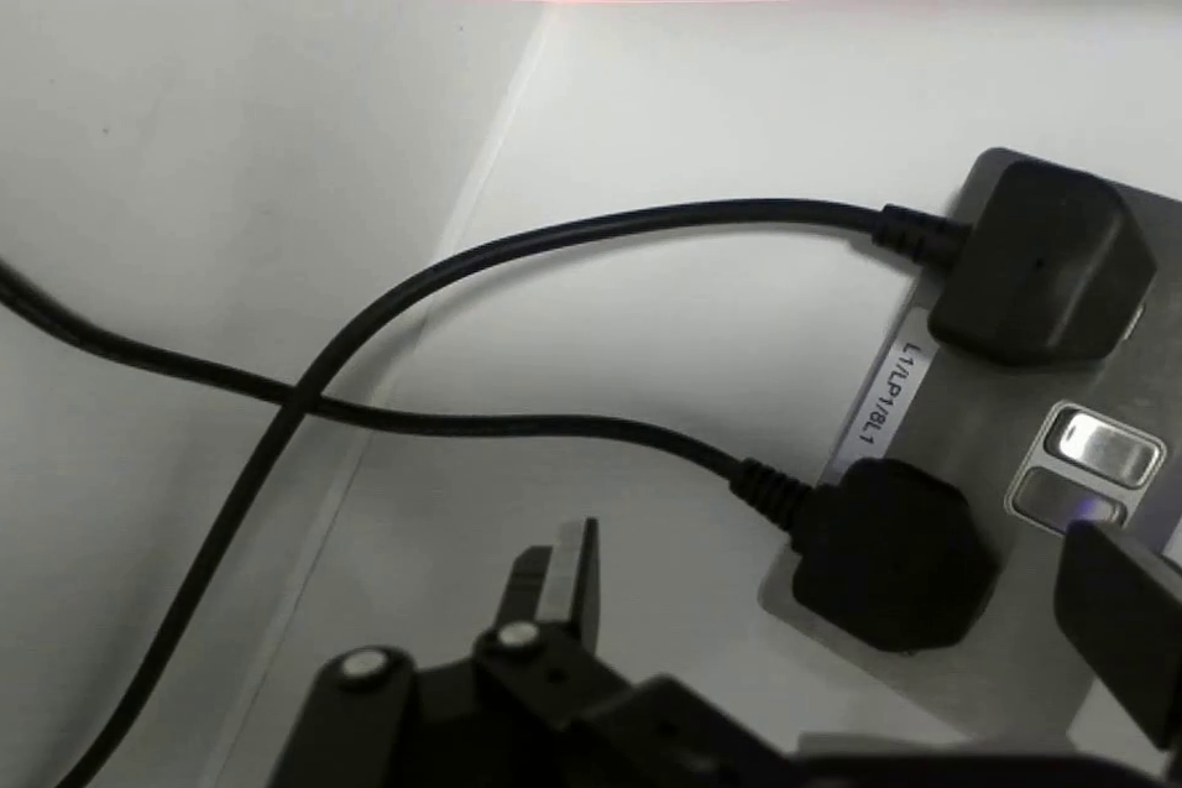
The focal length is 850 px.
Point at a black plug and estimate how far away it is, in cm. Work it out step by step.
Pixel: (898, 567)
Endpoints: (743, 465), (981, 608)
Size in the image = sqrt((981 - 743)^2 + (608 - 465)^2) = 278 px
Real size ≈ 7.3 cm
Distance from the camera = focal length * real size / size in the image = 850 * 7.3 / 278 = 22.3 cm
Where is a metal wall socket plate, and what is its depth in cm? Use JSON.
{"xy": [1002, 684], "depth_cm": 22.5}
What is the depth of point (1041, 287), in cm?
20.3
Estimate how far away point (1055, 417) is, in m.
0.222
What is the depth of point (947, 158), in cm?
24.1
